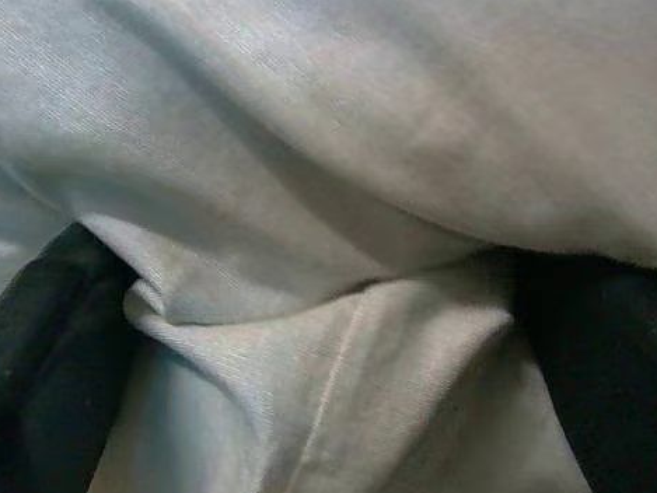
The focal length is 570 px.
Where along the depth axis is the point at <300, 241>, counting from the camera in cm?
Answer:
Looks like 7.1 cm.
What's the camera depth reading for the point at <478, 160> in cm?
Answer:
6.2 cm.
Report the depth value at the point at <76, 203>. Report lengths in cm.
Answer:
Looks like 7.1 cm.
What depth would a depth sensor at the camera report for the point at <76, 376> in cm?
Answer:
Close to 6.7 cm.
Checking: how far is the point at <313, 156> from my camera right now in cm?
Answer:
Approximately 6.2 cm.
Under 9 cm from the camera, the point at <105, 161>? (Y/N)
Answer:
Y.
